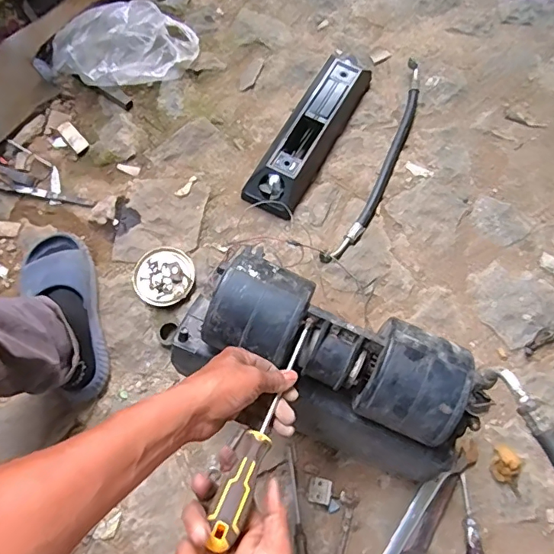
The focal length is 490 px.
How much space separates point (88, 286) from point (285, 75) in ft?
1.983

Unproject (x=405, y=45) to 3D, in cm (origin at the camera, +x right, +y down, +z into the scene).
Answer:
(28.8, -51.9, 110.0)

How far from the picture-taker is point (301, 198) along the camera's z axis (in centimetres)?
94.4

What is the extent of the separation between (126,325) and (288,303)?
14.32 inches

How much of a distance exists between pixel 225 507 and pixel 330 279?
0.515 m

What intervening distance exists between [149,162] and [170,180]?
0.062m

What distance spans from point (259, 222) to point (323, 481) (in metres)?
0.461

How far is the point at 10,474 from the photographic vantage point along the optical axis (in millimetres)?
343

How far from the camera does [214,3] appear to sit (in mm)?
1117

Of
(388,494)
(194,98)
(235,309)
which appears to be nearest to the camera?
(235,309)

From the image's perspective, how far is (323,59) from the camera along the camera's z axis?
1.065 meters

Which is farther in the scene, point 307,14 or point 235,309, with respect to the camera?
point 307,14

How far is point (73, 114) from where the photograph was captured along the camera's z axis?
100.6 cm

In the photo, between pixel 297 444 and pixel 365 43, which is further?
pixel 365 43

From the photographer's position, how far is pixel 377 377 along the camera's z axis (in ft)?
1.826

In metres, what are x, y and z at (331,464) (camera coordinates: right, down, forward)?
(0.088, 0.303, 0.792)

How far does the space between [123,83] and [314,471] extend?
82.9cm

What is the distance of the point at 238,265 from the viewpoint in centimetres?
58.5

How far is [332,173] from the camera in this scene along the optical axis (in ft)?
3.200

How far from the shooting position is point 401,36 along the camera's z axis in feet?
3.632

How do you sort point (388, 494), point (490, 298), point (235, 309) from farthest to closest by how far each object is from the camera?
point (490, 298), point (388, 494), point (235, 309)

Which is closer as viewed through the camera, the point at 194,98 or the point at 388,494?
the point at 388,494

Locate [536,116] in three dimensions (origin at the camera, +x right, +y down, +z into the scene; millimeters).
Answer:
(555, -343, 1047)
